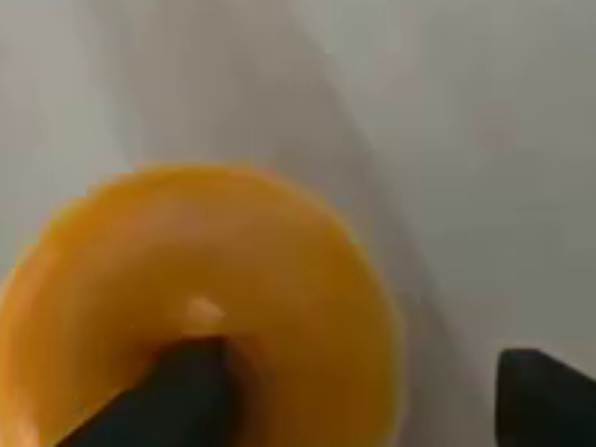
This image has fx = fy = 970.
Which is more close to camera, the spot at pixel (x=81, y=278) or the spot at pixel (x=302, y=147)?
The spot at pixel (x=81, y=278)

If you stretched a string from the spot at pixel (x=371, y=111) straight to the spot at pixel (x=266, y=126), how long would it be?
Approx. 0.018 m

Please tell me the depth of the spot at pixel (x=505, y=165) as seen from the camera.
Approx. 0.159 m

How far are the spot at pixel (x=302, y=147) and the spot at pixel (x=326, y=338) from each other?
Approx. 0.044 m

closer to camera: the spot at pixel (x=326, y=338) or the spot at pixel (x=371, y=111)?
The spot at pixel (x=326, y=338)

